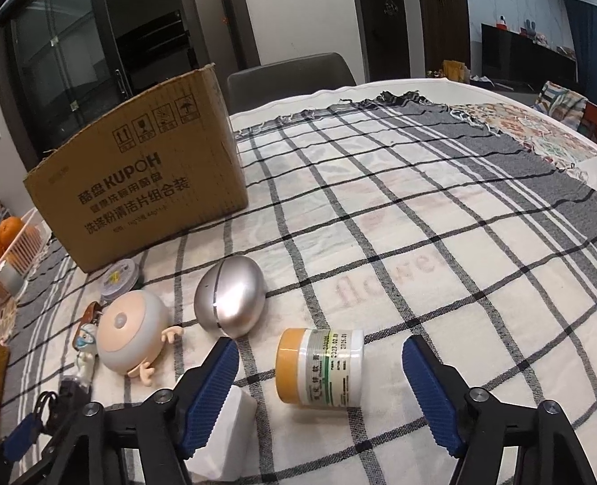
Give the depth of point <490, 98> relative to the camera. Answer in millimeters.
520
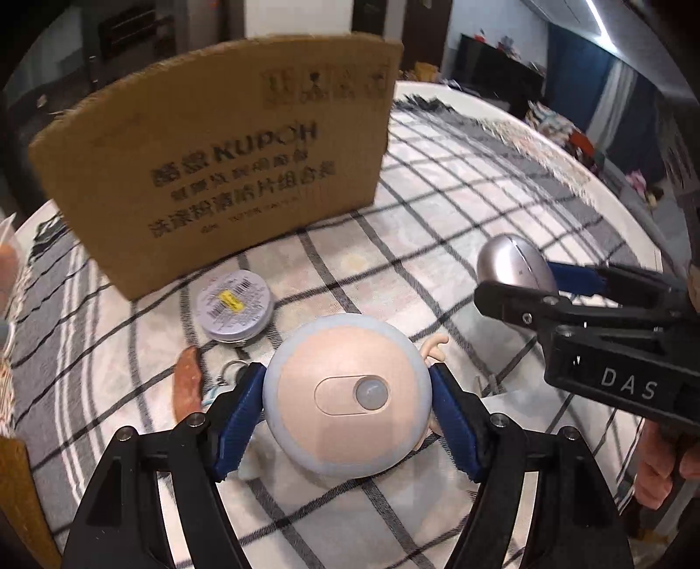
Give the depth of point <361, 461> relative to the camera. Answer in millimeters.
88
